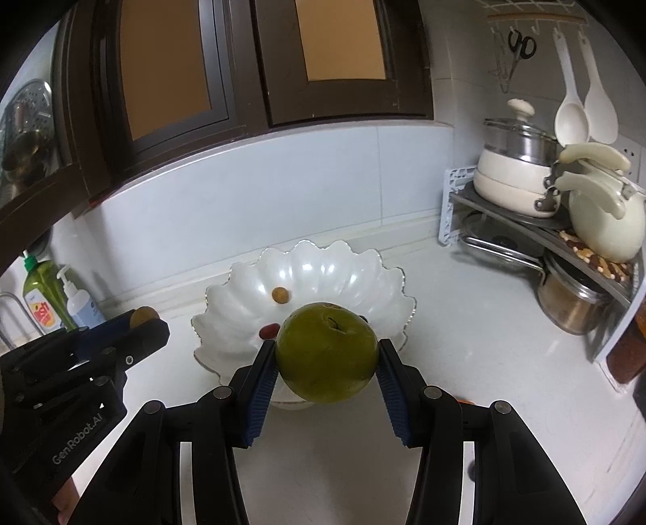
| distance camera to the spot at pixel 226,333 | 321 millimeters |
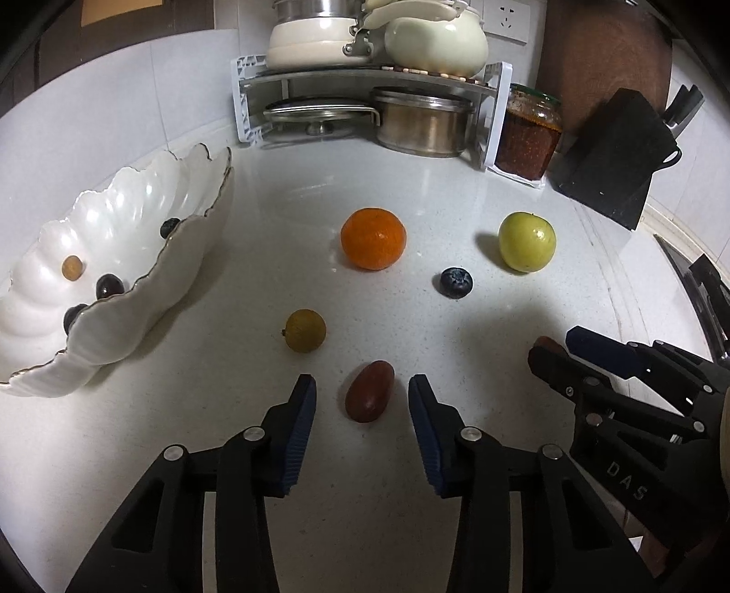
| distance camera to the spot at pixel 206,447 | 111 millimeters |
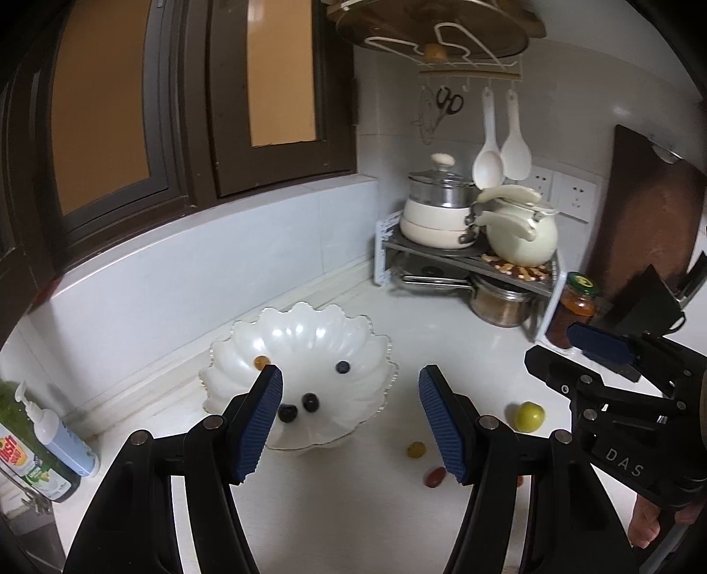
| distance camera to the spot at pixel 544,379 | 120 millimeters |
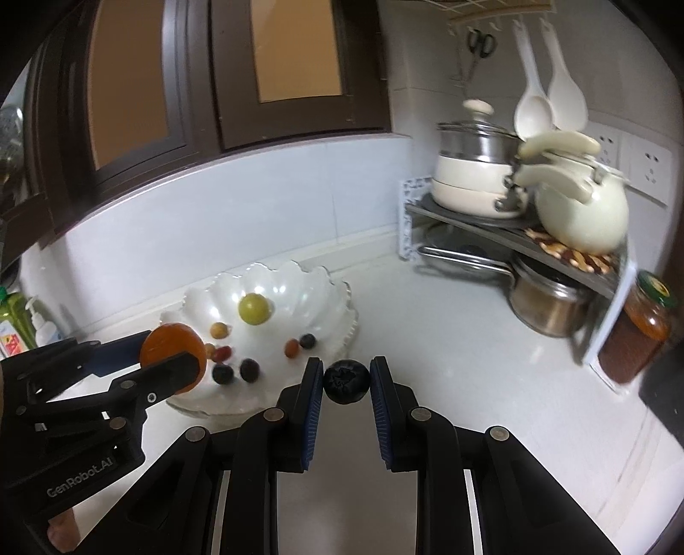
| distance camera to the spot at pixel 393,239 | 540 millimeters |
